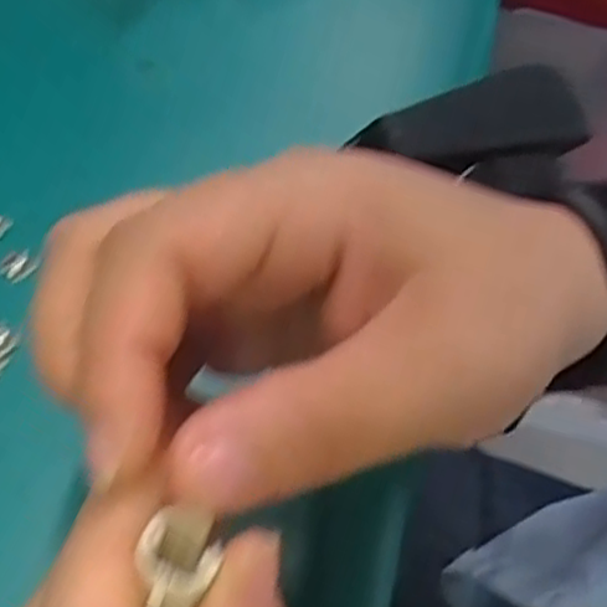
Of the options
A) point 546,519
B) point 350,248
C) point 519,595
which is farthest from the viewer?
point 546,519

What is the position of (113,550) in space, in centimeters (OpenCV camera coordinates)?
(-3.0, 3.9, 13.2)

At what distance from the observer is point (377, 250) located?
15.9cm

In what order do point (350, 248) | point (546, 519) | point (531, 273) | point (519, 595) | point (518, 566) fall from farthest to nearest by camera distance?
point (546, 519) > point (518, 566) > point (519, 595) > point (531, 273) > point (350, 248)

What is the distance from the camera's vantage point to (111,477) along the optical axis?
13.4 centimetres

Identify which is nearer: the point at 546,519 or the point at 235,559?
the point at 235,559

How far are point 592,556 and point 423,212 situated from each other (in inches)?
7.28

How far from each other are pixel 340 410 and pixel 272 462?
0.01 m

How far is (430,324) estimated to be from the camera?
0.15 m

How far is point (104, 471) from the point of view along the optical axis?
134mm

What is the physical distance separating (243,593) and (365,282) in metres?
0.06

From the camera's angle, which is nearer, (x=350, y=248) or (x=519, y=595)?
(x=350, y=248)

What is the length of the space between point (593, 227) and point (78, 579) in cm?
14.2

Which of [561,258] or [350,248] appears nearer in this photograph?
[350,248]

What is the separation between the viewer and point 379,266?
160 mm

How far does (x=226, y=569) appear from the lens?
141 mm

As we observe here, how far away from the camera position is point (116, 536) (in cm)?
13.3

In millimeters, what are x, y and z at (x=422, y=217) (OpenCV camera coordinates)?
(24, -18, 171)

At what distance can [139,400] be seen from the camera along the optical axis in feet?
0.45

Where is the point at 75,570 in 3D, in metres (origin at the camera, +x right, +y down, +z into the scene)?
(-0.036, 0.042, 0.131)

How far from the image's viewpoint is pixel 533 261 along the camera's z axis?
0.629ft

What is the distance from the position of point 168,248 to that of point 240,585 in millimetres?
58

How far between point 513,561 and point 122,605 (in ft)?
0.80
